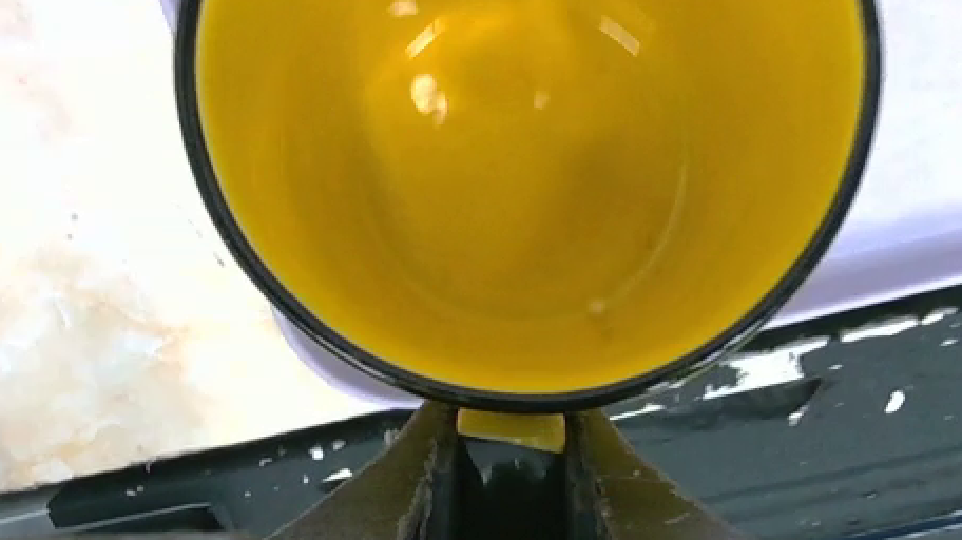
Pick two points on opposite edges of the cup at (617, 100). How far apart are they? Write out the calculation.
True span ≈ 8.6 cm
Edges: (178, 100), (876, 100)
Span in pixels = 876 - 178 = 698 px
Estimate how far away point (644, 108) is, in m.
0.156
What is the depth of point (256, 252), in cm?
10.1
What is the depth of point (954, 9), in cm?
19.1
